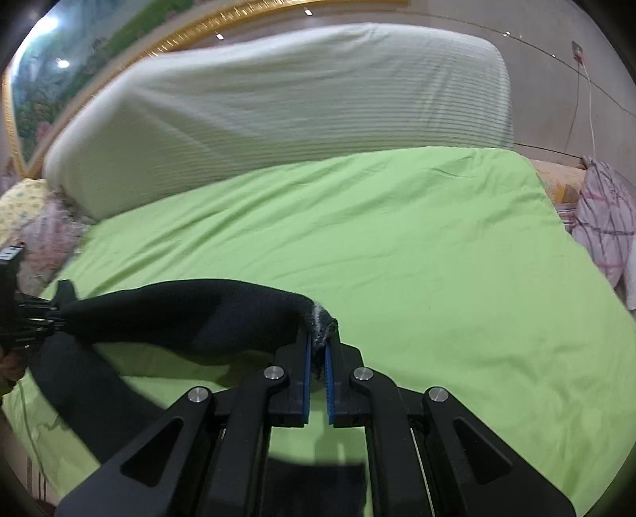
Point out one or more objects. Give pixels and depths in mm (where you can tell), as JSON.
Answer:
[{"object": "pink patterned pillow", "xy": [604, 222]}, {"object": "hem", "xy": [319, 317]}, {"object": "large striped white pillow", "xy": [298, 103], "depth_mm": 379}, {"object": "cable", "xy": [590, 92]}, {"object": "leg", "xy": [191, 310]}]

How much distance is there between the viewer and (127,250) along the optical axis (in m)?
0.39

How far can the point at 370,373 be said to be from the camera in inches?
3.14

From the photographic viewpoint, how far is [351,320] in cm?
22.0

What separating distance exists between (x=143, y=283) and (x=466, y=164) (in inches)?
23.37

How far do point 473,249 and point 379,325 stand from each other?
5.77 inches

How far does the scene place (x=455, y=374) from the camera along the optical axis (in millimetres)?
157

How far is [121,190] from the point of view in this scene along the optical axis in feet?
1.51

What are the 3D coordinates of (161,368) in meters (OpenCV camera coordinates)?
(-0.172, 0.115, 0.210)

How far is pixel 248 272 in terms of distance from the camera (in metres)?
0.29

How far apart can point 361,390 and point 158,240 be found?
44.3 centimetres

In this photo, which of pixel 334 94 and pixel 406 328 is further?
pixel 334 94

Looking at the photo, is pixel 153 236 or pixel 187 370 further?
pixel 153 236

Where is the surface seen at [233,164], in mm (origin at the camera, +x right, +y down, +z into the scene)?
(-169, -199, 442)

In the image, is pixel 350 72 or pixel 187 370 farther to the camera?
pixel 350 72

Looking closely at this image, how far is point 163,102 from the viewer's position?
0.34 meters

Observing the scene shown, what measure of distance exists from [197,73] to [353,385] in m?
0.54

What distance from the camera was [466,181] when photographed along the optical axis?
0.33 m
